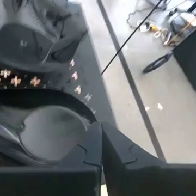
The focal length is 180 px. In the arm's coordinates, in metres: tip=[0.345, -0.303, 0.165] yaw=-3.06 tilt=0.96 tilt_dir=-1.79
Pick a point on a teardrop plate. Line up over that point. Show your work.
Teardrop plate: pixel (48, 130)
Going straight down, the gripper lands at: (77, 147)
Offset right in the image ≈ -0.027 m
Offset up in the image ≈ 0.007 m
Image right, in the arm's axes = (cos(yaw), sin(yaw)) = (cos(-3.06), sin(-3.06)) = (-0.997, -0.082)
Image up, in the arm's axes = (-sin(yaw), cos(yaw)) = (0.082, -0.997)
Move = offset right × image right + offset up × image up = -0.027 × (-0.997, -0.082) + 0.007 × (0.082, -0.997) = (0.027, -0.005) m
Target = tip + move = (0.345, -0.303) + (0.027, -0.005) = (0.372, -0.308) m
Length of the move = √(0.027² + (-0.005)²) = 0.027 m
Already lined up (within 0.02 m)? 0.027 ≥ 0.02, so no
